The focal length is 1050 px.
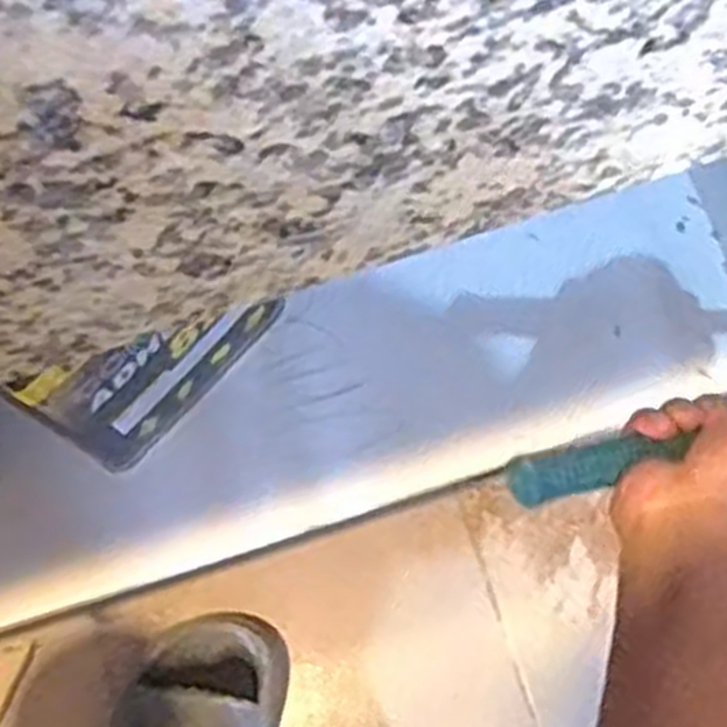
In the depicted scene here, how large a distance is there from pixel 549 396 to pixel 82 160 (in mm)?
588

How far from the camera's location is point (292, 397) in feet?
2.308

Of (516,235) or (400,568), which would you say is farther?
(400,568)

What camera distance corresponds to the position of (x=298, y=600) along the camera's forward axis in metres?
0.838

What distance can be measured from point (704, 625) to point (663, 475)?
87 millimetres

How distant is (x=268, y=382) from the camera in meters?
0.707

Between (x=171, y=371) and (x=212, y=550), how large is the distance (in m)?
0.144

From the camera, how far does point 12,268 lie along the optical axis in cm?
15.7

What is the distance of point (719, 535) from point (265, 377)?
0.355 metres

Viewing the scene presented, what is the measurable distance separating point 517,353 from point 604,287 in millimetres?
85

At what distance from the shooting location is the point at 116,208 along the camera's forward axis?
14.9 centimetres

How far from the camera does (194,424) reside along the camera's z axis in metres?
0.704

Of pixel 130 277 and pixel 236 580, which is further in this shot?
pixel 236 580

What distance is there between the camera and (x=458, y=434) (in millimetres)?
698

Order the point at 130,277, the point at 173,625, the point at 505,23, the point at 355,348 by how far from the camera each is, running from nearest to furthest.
the point at 505,23, the point at 130,277, the point at 355,348, the point at 173,625

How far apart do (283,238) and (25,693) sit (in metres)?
0.752

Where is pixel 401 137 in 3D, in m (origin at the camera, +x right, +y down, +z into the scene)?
(0.006, -0.033, 0.156)

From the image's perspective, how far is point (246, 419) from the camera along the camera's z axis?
0.703m

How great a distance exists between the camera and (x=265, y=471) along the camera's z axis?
70.0cm

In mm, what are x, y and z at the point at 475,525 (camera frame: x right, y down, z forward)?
(91, 132, 849)

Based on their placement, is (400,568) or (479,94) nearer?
(479,94)

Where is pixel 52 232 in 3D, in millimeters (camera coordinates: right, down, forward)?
(-44, -19, 150)

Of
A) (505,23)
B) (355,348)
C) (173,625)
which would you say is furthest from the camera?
(173,625)
